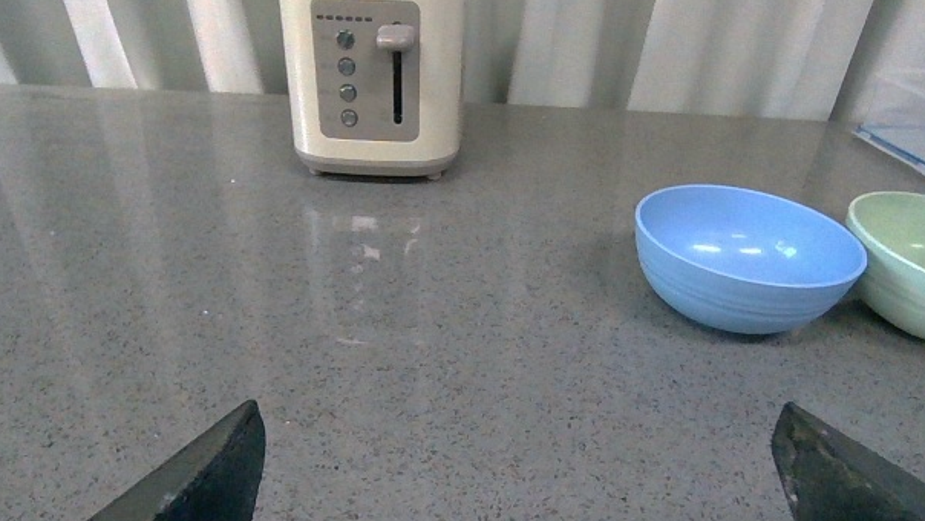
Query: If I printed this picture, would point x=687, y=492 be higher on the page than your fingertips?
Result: no
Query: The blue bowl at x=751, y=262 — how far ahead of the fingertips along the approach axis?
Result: roughly 30.1 cm
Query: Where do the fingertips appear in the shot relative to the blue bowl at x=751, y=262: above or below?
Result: below
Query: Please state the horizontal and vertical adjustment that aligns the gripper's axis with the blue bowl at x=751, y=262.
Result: right: 19.8 cm, then down: 12.3 cm
